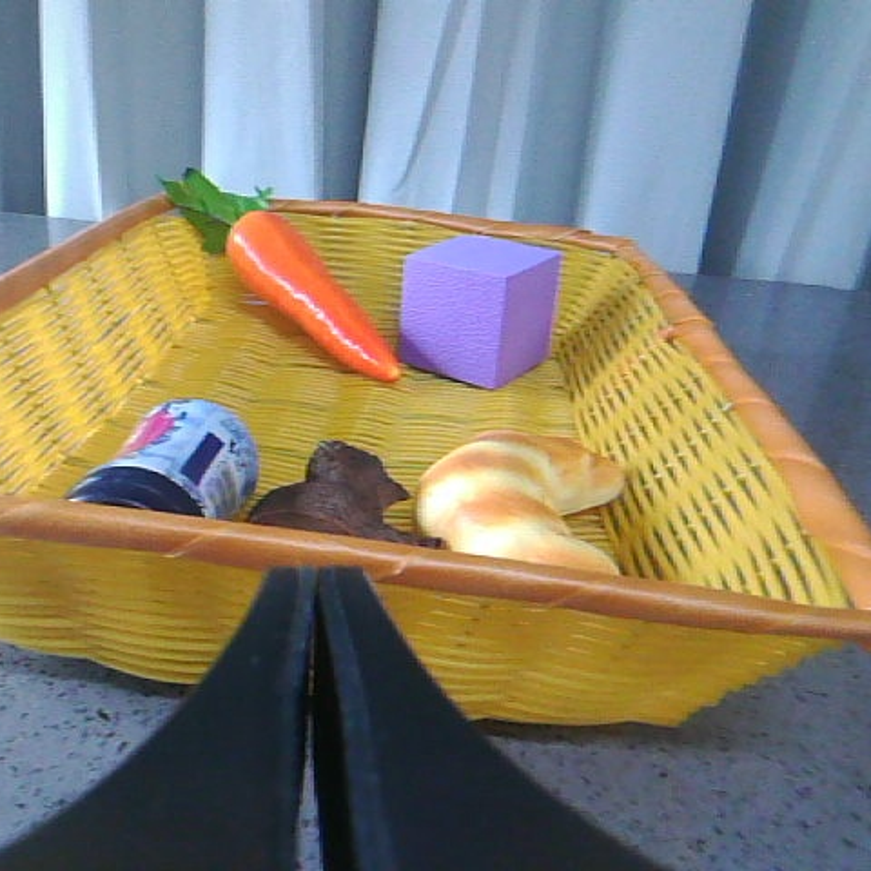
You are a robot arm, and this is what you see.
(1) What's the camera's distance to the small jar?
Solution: Approximately 28.0 centimeters.
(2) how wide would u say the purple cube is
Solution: Approximately 8.1 centimeters.
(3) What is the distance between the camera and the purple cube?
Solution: Approximately 44.1 centimeters.
